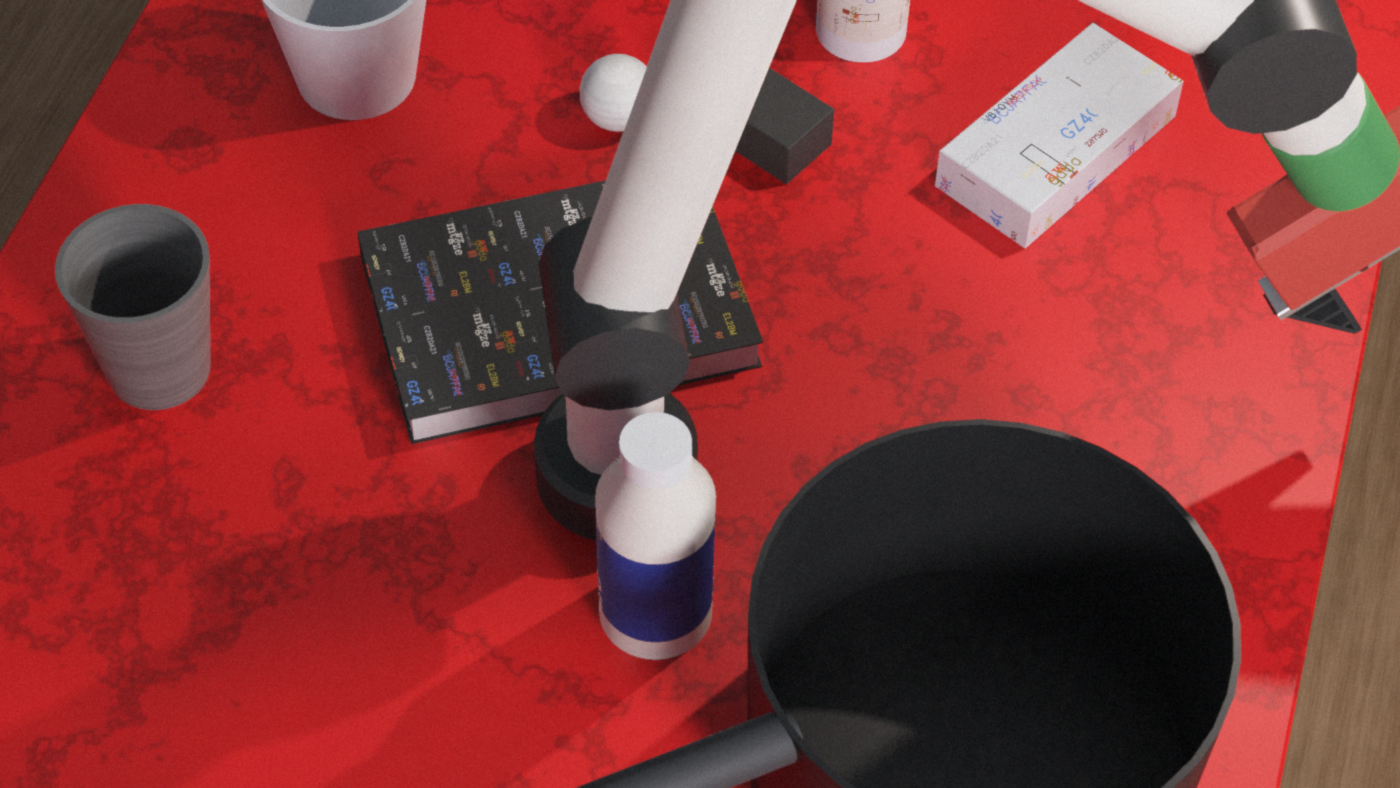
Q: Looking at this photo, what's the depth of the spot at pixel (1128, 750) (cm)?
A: 117 centimetres
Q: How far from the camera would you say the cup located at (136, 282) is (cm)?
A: 128 centimetres
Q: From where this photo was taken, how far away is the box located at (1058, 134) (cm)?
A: 135 centimetres
